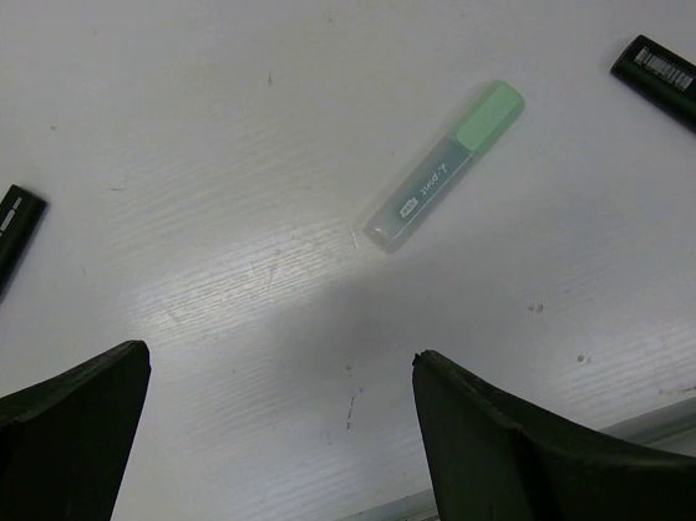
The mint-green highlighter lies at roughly 0.277 m from the camera.
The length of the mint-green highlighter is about 0.115 m.
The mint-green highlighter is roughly 0.023 m across.
